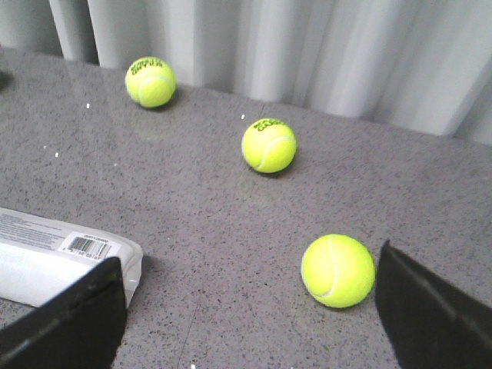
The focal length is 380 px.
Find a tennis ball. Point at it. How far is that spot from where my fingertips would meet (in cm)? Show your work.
Where the fingertips would meet: at (253, 279), depth: about 11.7 cm
Tennis ball: at (337, 265), depth: about 33.2 cm
Forward = object depth - fingertip depth = 33.2 - 11.7 = 21.5 cm
Right of the fingertips: about 7.9 cm
Down from the fingertips: about 4.7 cm
Straight-line distance = sqrt(forward^2 + right^2 + down^2) = sqrt(21.5^2 + 7.9^2 + 4.7^2) = 23.4 cm
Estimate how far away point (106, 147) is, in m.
0.491
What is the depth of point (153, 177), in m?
0.461
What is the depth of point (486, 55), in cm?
48.6
